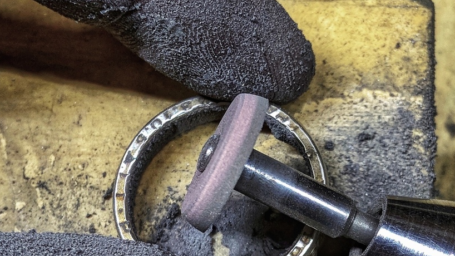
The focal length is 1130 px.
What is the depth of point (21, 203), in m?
0.12
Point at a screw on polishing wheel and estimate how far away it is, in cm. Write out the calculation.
Pixel: (223, 160)
Endpoints: (193, 226), (256, 94)
Span in pixels = √((256 - 193)² + (226 - 94)²) = 146 px
Physical span ≈ 1.4 cm
Depth = focal length · physical span / span in pixels = 1130 · 1.4 / 146 = 10.8 cm
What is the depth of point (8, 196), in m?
0.12
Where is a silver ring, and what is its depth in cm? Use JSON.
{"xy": [186, 123], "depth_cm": 12.3}
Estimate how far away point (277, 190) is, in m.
0.11
